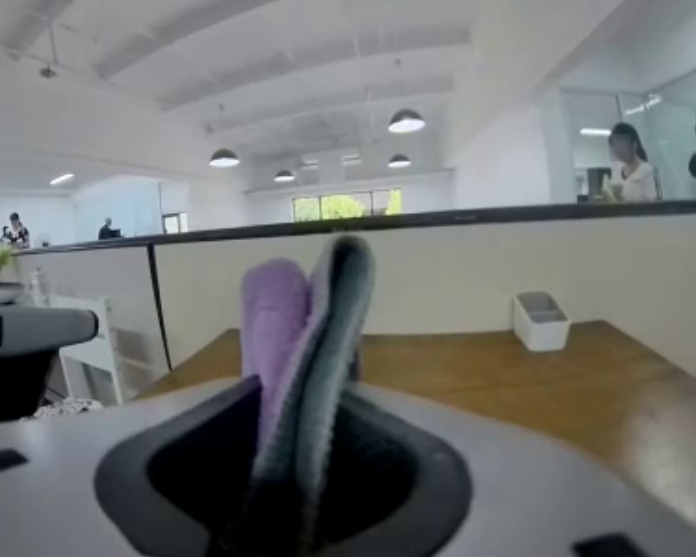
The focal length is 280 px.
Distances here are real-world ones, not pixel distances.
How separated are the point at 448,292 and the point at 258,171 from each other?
19.664 ft

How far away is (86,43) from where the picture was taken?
179.4 centimetres

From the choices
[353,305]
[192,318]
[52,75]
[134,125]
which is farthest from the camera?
[134,125]

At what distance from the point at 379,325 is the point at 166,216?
5.612m

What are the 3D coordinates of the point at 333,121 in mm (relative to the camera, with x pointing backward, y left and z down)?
(-5188, 219, -3203)

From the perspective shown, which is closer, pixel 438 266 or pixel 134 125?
pixel 438 266

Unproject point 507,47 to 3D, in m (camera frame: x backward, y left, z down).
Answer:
(-2.594, -2.100, -2.682)

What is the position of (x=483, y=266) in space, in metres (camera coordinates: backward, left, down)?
(-0.640, -0.315, -0.022)

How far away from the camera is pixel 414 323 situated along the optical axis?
2.256 feet

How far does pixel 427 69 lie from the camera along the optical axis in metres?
3.978

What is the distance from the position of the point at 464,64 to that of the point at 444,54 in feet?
1.656

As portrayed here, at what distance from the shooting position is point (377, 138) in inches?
218.44

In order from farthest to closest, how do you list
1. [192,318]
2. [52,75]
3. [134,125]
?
1. [134,125]
2. [52,75]
3. [192,318]

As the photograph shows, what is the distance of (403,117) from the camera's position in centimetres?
366.9

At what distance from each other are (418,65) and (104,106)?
5347 millimetres

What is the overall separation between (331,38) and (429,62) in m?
1.719

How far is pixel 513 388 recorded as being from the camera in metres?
0.449

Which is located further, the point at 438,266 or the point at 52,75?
the point at 52,75

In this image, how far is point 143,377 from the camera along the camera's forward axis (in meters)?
0.878

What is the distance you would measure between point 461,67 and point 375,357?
5.370 m

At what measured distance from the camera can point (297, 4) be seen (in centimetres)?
242.4

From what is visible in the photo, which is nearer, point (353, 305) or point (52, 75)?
point (353, 305)

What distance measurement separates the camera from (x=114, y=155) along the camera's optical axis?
3324mm
